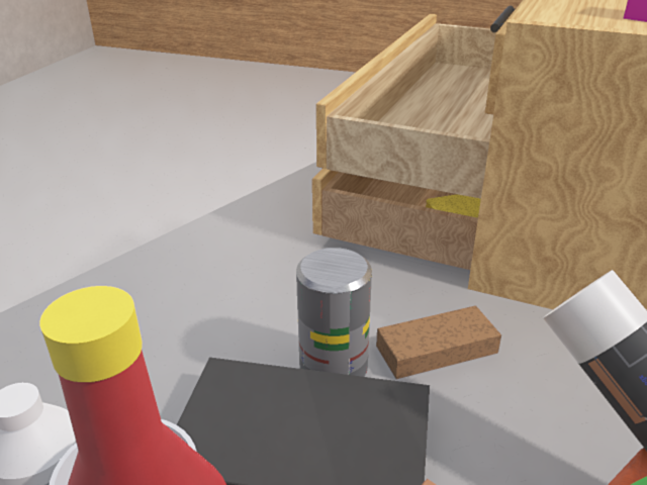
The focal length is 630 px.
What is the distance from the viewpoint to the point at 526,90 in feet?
1.898

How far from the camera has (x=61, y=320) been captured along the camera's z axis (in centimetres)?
20.5

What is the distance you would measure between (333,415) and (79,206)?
7.554 ft

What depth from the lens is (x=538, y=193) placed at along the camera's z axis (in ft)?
2.047

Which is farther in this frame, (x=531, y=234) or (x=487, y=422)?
(x=531, y=234)

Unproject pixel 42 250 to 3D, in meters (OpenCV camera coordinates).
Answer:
(-1.030, 0.028, 2.296)

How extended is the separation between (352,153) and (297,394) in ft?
0.968

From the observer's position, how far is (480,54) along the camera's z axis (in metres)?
1.041

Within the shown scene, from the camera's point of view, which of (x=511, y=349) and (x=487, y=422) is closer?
(x=487, y=422)

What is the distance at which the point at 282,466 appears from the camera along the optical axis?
0.478 meters

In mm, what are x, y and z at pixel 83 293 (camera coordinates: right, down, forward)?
(-84, 18, 218)

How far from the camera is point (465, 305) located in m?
0.691

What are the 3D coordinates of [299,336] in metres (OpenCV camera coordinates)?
(-0.022, 0.087, 0.574)

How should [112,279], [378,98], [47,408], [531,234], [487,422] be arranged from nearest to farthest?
[47,408]
[487,422]
[531,234]
[112,279]
[378,98]

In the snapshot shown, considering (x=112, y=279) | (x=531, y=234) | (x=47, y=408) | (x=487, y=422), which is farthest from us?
(x=112, y=279)

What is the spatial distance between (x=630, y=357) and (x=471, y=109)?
541mm

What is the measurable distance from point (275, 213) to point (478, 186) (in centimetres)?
30.4

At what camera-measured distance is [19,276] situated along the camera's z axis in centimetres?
215.8

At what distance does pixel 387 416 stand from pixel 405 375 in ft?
0.278

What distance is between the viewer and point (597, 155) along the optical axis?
0.581m

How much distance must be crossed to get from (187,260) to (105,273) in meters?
0.097

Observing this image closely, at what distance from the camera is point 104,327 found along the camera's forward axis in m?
0.202

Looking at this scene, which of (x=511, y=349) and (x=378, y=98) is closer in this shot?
(x=511, y=349)
